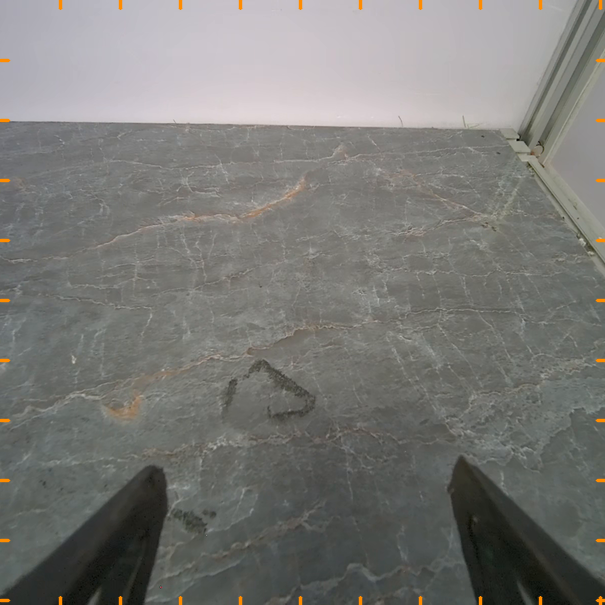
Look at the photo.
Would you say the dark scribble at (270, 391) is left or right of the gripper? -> left
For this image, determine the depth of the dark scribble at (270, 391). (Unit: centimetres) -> 18.4
